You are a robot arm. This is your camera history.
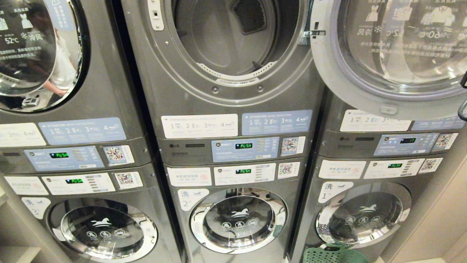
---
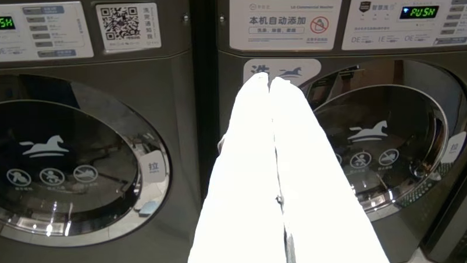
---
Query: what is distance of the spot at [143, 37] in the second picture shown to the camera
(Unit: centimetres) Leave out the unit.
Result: 67.0
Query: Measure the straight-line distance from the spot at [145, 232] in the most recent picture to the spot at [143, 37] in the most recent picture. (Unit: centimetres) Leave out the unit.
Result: 58.7
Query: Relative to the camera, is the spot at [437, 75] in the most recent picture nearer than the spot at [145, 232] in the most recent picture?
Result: yes
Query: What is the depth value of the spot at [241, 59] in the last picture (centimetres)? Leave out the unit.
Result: 71.1
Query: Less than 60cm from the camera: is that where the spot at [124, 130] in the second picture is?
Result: no
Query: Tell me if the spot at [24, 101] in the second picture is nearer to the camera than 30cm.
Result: no
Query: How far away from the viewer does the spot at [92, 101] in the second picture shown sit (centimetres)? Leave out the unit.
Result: 75.2
